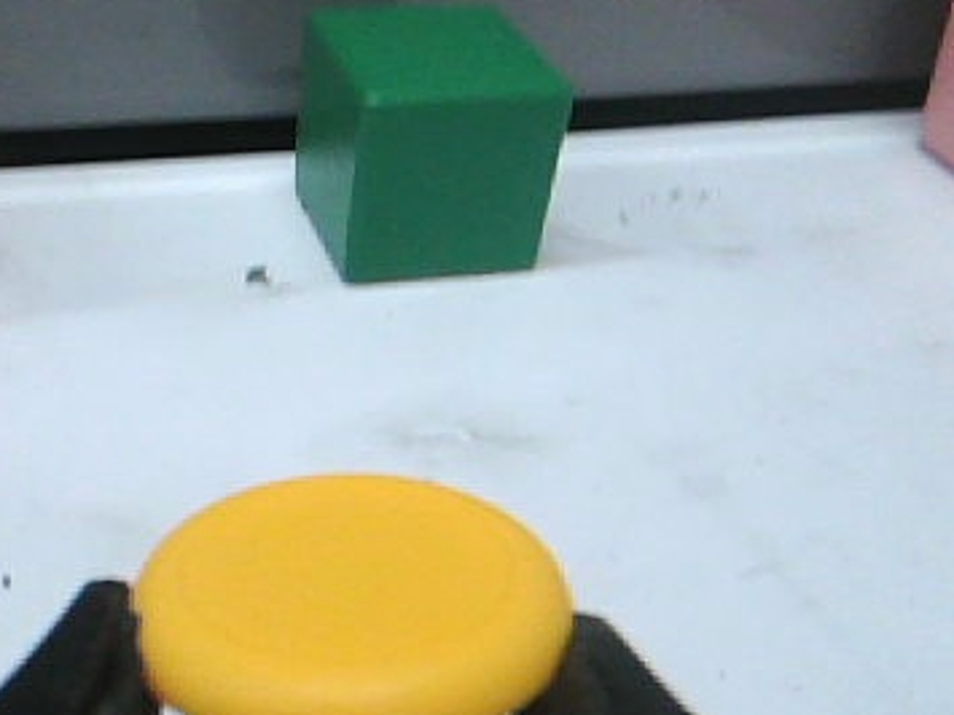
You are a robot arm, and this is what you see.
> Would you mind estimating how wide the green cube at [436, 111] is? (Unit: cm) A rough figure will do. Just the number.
6
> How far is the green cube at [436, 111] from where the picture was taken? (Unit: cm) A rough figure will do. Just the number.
28
